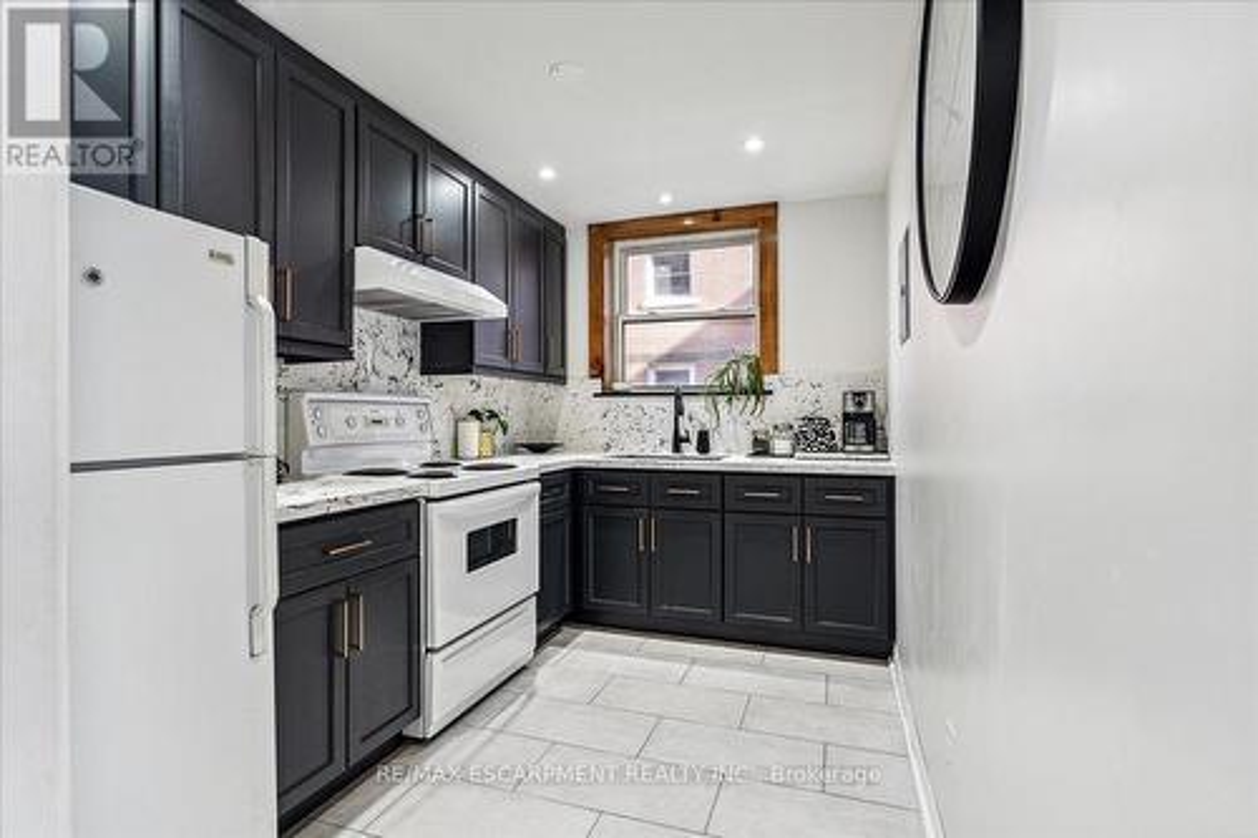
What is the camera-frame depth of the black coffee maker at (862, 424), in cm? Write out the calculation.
Edges: (860, 389), (859, 451)
Physical size across the view ≈ 34.8 cm
Apparent size = √((860 - 859)² + (451 - 389)²) = 62 px
Focal length ≈ 640 px
Distance from the camera = focal length × physical size / apparent size = 640 × 34.8 / 62 = 359.2 cm
